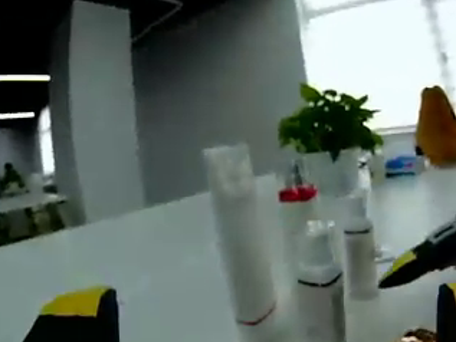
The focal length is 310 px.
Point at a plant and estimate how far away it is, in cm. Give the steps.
Location: (330, 125)
Edge pixels: (289, 115), (378, 134)
Size in pixels = sqrt((378 - 289)^2 + (134 - 115)^2) = 91 px
Actual size: about 32.9 cm
Distance from the camera = focal length * actual size / size in pixels = 310 * 32.9 / 91 = 112.1 cm
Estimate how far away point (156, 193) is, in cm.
362.0
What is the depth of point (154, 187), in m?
3.620
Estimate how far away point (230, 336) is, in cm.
26.1
